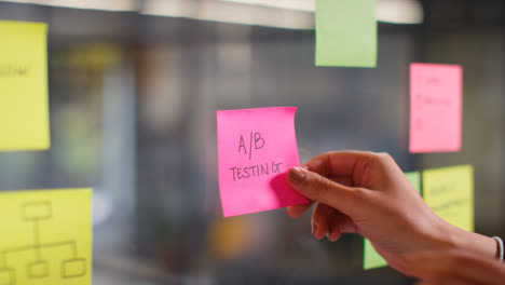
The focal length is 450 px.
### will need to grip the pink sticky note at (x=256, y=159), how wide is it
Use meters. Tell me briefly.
The pink sticky note at (x=256, y=159) is roughly 0.075 meters across.

